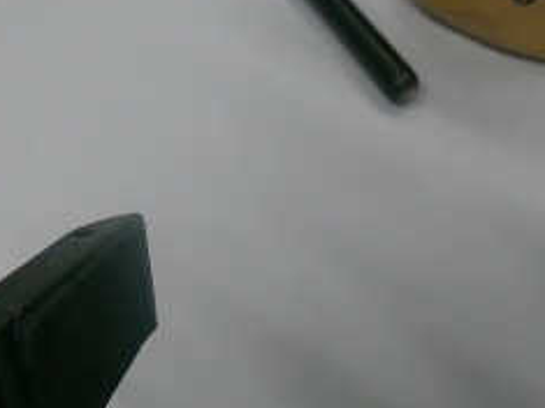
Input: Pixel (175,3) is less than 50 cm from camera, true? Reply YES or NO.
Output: YES
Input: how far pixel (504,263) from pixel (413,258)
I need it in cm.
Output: 2.5
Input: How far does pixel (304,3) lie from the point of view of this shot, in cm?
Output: 18.4
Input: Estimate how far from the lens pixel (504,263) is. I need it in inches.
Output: 5.2
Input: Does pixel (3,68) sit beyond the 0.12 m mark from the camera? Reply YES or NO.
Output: YES
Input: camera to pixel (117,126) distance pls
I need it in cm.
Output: 17.3
